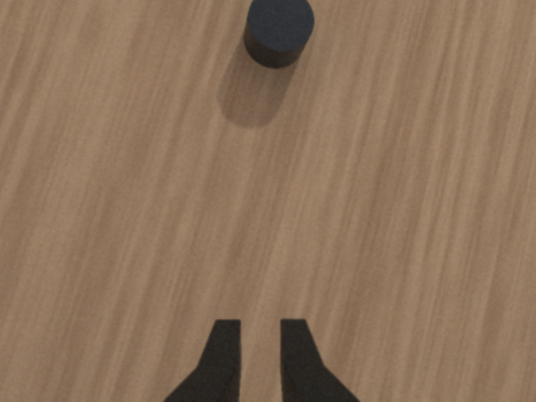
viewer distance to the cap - 247 mm
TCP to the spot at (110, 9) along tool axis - 151 mm
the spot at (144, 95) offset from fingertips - left 51 mm, up 51 mm and forward 141 mm
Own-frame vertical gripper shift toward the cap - up
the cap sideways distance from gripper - right 8 mm
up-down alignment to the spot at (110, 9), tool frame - up 89 mm
